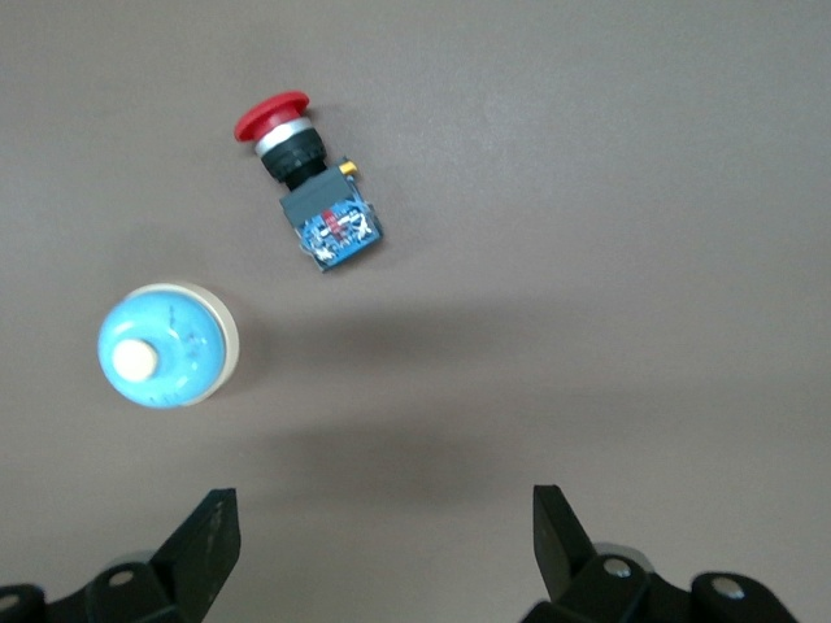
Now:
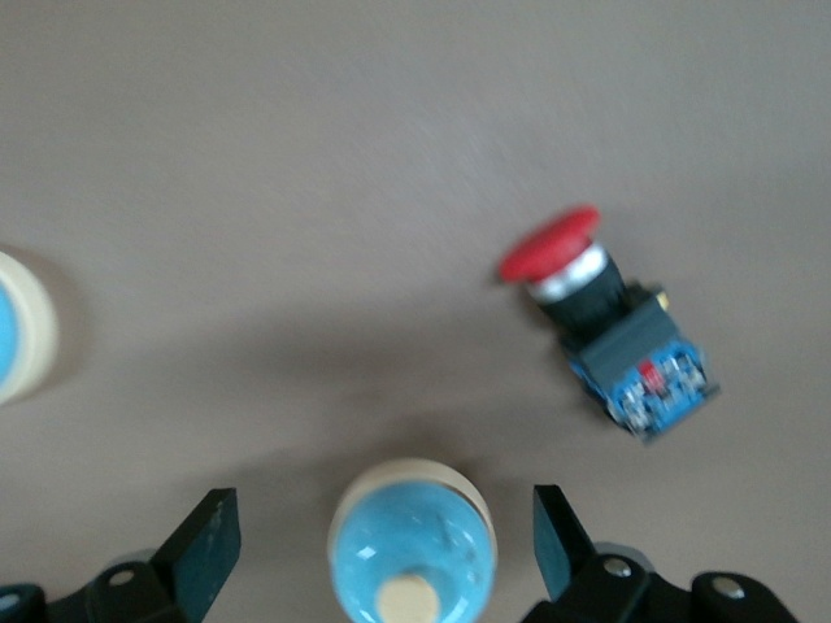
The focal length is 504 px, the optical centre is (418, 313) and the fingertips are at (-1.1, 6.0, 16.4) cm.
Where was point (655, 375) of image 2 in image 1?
[334, 221]
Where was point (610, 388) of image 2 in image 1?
[301, 228]
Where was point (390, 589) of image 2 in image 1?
[126, 343]
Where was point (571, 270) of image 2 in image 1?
[278, 134]
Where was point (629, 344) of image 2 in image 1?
[317, 195]
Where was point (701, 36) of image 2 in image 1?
out of view
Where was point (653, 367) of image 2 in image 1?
[333, 215]
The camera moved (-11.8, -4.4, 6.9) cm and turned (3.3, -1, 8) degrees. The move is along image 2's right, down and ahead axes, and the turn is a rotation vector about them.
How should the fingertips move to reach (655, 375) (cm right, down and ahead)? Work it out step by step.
Same point in image 1: (334, 221)
Lens distortion: small
Without the rotation = (334, 221) rotated by (-3.3, 1, -8) degrees = (334, 263)
Parallax in x = 334 - 655 = -321 px
Pixels from centre = 334 - 418 = -84 px
Depth = (focal length * move right - pixels from centre * move ahead) / parallax = (504 * (-11.8) - (-84) * 6.9) / (-321) = (-5947.2 - (-579.6)) / (-321) = -5367.6 / (-321) = 16.7 cm
Right of the camera = (x - centre x) * depth / focal length = (655 - 418) * 16.7 / 504 = 7.9 cm
Down from the camera = (y - centre y) * depth / focal length = (375 - 313) * 16.7 / 504 = 2.1 cm
From the fingertips = (right, down, depth) - fingertips = (7.9, 2.1, 16.7) - (-1.1, 6.0, 16.4) = (9.0, -3.9, 0.3) cm
Between the fingers? no
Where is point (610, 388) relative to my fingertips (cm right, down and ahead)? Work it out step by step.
Same point in image 1: (301, 228)
Lens distortion: small
Without the rotation = (301, 228) rotated by (-3.3, 1, -8) degrees = (302, 274)
Parallax in x = 302 - 610 = -308 px
Pixels from centre = 302 - 418 = -116 px
Depth = (focal length * move right - pixels from centre * move ahead) / parallax = (504 * (-11.8) - (-116) * 6.9) / (-308) = (-5947.2 - (-800.4)) / (-308) = -5146.8 / (-308) = 16.7 cm
Right of the camera = (x - centre x) * depth / focal length = (610 - 418) * 16.7 / 504 = 6.4 cm
Down from the camera = (y - centre y) * depth / focal length = (388 - 313) * 16.7 / 504 = 2.5 cm
From the fingertips = (right, down, depth) - fingertips = (6.4, 2.5, 16.7) - (-1.1, 6.0, 16.4) = (7.5, -3.5, 0.3) cm
Between the fingers? no
